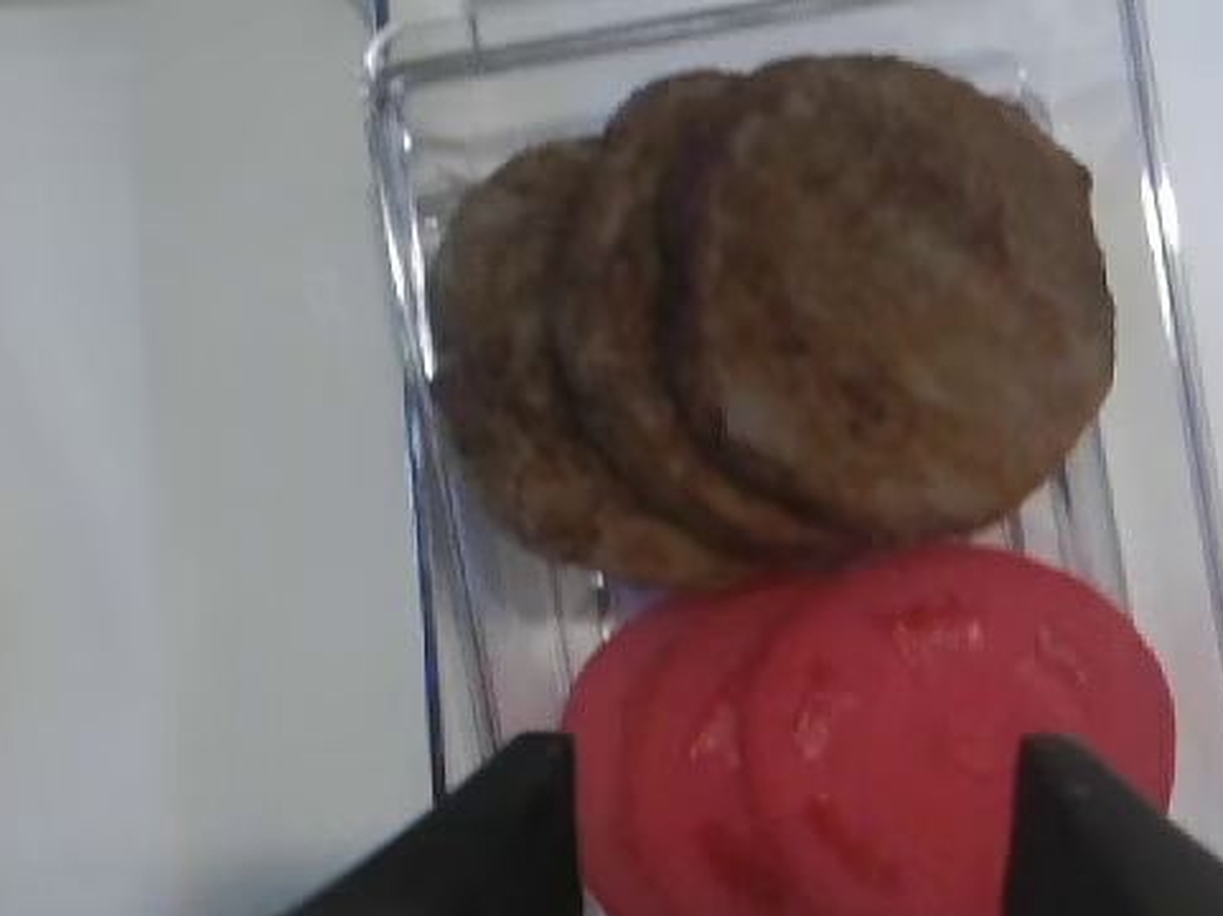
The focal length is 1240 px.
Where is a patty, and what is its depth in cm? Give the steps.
Position in the image: (888, 344)
Opposite edges: (886, 59), (894, 537)
Span in pixels = √((894 - 886)² + (537 - 59)²) = 478 px
Real span ≈ 8.3 cm
Depth = focal length · real span / span in pixels = 1240 · 8.3 / 478 = 21.5 cm
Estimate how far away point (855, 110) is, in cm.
21.2
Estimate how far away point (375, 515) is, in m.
0.261
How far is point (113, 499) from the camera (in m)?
0.262
